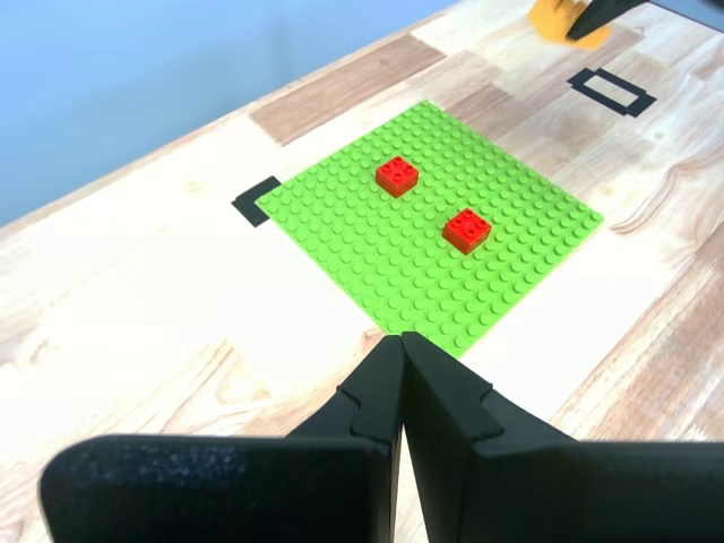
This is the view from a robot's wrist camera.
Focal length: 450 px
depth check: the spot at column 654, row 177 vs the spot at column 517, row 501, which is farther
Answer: spot at column 654, row 177
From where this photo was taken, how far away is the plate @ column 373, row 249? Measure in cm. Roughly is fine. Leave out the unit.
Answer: 43
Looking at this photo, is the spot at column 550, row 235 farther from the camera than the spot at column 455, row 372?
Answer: Yes.
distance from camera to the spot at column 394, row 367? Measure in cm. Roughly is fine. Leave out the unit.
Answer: 8
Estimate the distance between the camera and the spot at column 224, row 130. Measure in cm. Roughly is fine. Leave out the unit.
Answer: 52
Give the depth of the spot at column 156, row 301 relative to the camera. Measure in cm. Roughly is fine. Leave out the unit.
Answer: 39
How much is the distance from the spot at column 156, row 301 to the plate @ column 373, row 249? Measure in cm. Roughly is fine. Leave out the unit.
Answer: 20
